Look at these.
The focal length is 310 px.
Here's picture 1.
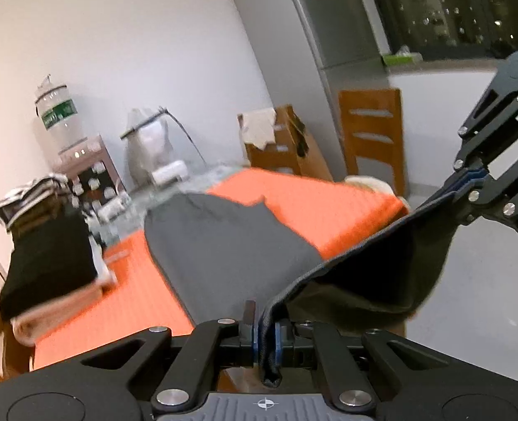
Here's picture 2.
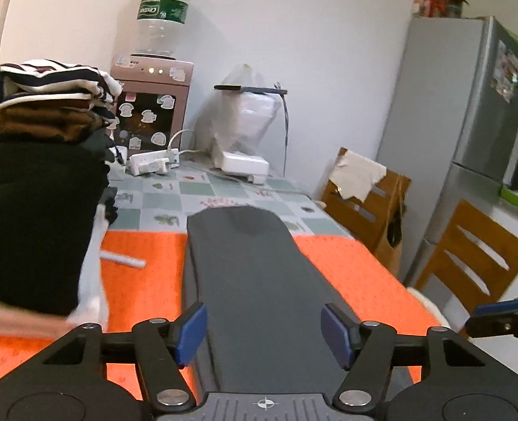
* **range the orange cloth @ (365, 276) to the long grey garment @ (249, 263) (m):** 0.25
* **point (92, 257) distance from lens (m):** 0.39
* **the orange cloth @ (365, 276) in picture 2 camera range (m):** 0.58
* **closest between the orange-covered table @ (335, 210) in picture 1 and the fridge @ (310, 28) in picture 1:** orange-covered table
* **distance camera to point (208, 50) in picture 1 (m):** 1.62
